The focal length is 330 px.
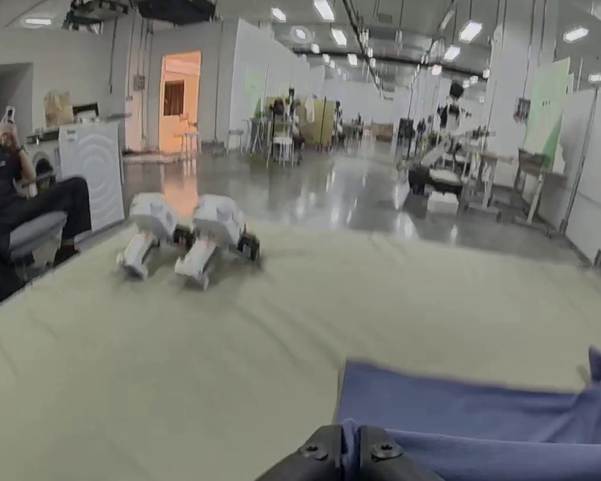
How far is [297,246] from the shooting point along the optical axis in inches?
36.93

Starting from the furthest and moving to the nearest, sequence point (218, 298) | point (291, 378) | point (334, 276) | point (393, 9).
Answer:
point (393, 9) > point (334, 276) > point (218, 298) > point (291, 378)

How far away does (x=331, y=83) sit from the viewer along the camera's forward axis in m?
6.61

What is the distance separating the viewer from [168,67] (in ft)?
20.79

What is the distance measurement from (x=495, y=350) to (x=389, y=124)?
21.885ft

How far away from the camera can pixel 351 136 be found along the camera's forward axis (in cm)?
657.2

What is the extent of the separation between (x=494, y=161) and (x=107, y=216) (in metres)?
4.06

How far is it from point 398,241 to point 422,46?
23.145 feet

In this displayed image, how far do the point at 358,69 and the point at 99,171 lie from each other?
6.07m

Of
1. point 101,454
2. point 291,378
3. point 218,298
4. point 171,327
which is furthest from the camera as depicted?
point 218,298

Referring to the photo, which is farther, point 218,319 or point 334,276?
point 334,276

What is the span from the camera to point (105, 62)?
5.65 meters

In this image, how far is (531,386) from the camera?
0.41 meters

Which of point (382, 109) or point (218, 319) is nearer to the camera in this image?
point (218, 319)

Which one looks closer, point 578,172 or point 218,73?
point 578,172

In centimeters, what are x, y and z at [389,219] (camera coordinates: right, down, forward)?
(84.2, -21.1, 307.4)

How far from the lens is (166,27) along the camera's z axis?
6004 mm

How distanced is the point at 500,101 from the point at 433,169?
2.39 metres

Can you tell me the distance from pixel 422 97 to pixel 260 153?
3424 millimetres

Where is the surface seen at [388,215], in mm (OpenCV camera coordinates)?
(863, -260, 3198)

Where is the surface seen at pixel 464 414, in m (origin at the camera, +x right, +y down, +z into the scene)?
(0.226, 0.242, 0.377)

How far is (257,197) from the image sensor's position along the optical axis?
143.87 inches

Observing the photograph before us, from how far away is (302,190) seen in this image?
3.93 metres
